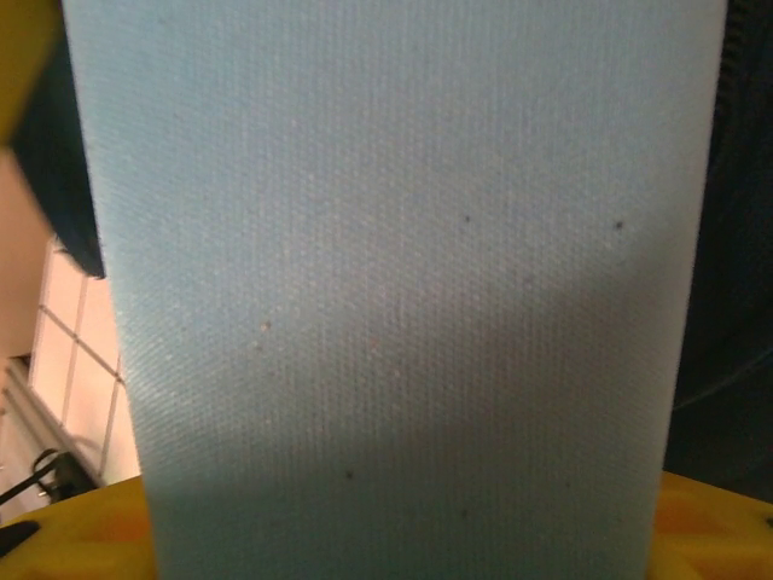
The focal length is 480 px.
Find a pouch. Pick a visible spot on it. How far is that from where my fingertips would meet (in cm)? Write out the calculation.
Where the fingertips would meet: pixel (396, 471), depth ≈ 9.3 cm
Pouch: pixel (399, 266), depth ≈ 4.9 cm
Ahead = object depth − fingertip depth = 4.9 − 9.3 = -4.4 cm
Right of the fingertips ≈ -0.1 cm
Down from the fingertips ≈ -3.7 cm
Straight-line distance = √(ahead² + right² + down²) = √((-4.4)² + (-0.1)² + (-3.7)²) = 5.7 cm
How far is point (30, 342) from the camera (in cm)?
60.9
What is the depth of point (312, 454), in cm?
5.2
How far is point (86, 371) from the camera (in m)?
0.460
